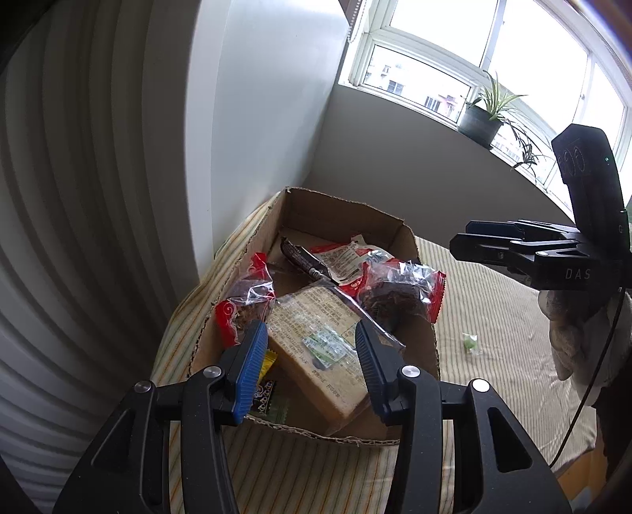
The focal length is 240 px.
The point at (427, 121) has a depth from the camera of 23.0 in.
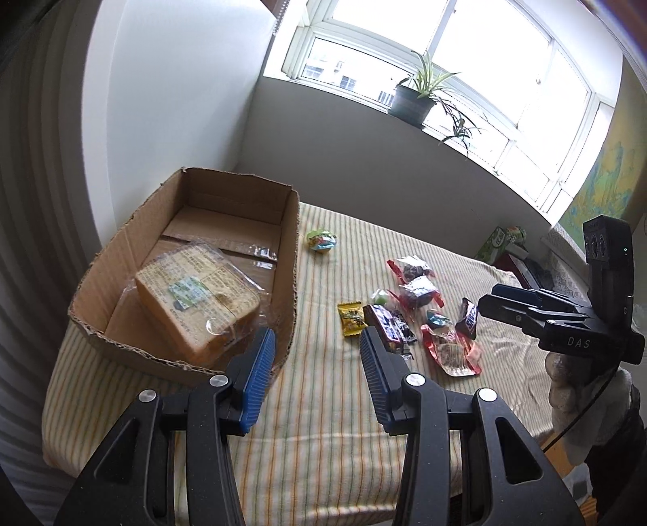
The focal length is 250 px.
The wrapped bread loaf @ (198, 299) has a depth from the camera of 7.2 in.
